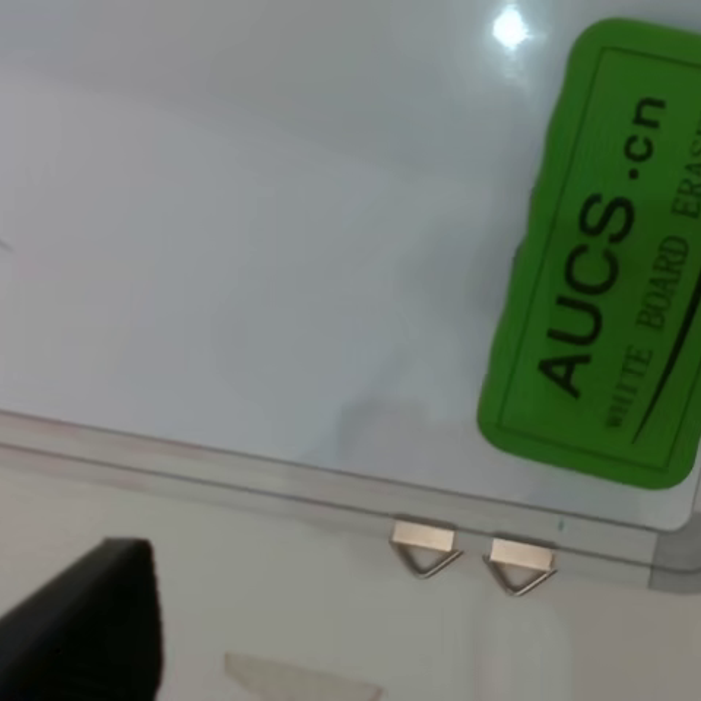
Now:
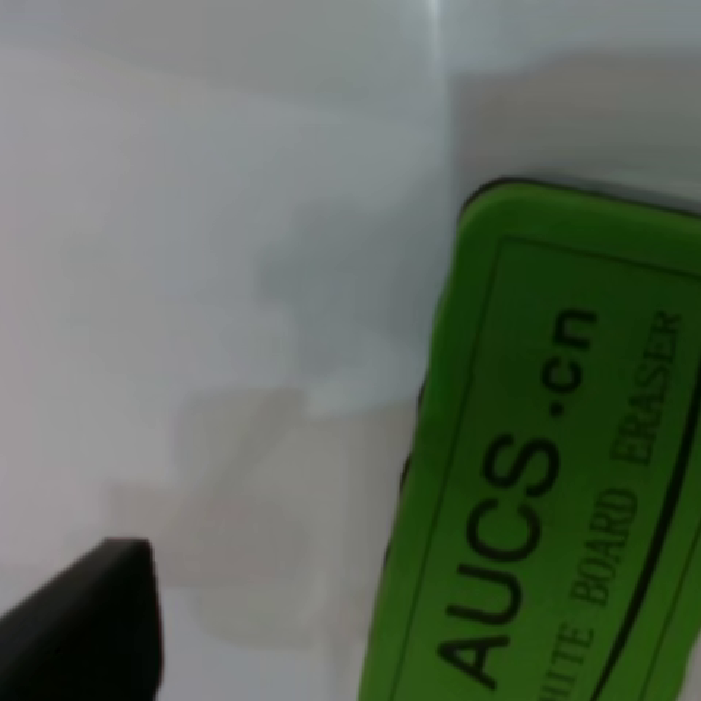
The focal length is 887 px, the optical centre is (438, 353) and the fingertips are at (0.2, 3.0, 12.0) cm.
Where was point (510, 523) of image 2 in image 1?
[596, 264]
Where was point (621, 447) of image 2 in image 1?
[678, 204]
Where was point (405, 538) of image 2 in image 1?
[520, 276]
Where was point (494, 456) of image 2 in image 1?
[587, 211]
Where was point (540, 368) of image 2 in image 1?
[623, 143]
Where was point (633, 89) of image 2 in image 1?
out of view
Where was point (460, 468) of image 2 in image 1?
[562, 220]
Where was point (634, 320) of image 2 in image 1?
[691, 106]
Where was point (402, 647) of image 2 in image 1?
[512, 363]
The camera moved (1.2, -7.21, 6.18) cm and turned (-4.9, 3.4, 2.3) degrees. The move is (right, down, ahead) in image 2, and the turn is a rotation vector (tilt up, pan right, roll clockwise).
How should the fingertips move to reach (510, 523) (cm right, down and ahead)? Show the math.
Same point in image 1: (596, 264)
Lens distortion: small
With the camera's turn undone = (596, 264) rotated by (4.9, -3.4, -2.3) degrees = (539, 182)
Shift in y = 182 − 523 = -341 px
Pixels from centre = 182 − 353 = -171 px
Depth = (focal length × move down − pixels from centre × move ahead) ÷ shift = (887 × (-7.21) − (-171) × 6.18) ÷ (-341) = (-6395.27 − (-1056.78)) ÷ (-341) = -5338.49 ÷ (-341) = 15.7 cm
Right of the camera = (x − centre x) × depth ÷ focal length = (510 − 438) × 15.7 ÷ 887 = 1.3 cm
Down from the camera = (y − centre y) × depth ÷ focal length = (523 − 353) × 15.7 ÷ 887 = 3.0 cm
Offset = (right, down, depth) − fingertips = (1.3, 3.0, 15.7) − (0.2, 3.0, 12.0) = (1.1, 0.0, 3.7) cm
Between the fingers? no
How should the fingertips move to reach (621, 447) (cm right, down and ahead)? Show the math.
Same point in image 1: (678, 204)
Lens distortion: small
With the camera's turn undone = (678, 204) rotated by (4.9, -3.4, -2.3) degrees = (619, 119)
Shift in y = 119 − 447 = -328 px
Pixels from centre = 119 − 353 = -234 px
Depth = (focal length × move down − pixels from centre × move ahead) ÷ shift = (887 × (-7.21) − (-234) × 6.18) ÷ (-328) = (-6395.27 − (-1446.12)) ÷ (-328) = -4949.15 ÷ (-328) = 15.1 cm
Right of the camera = (x − centre x) × depth ÷ focal length = (621 − 438) × 15.1 ÷ 887 = 3.1 cm
Down from the camera = (y − centre y) × depth ÷ focal length = (447 − 353) × 15.1 ÷ 887 = 1.6 cm
Offset = (right, down, depth) − fingertips = (3.1, 1.6, 15.1) − (0.2, 3.0, 12.0) = (2.9, -1.4, 3.1) cm
Between the fingers? no
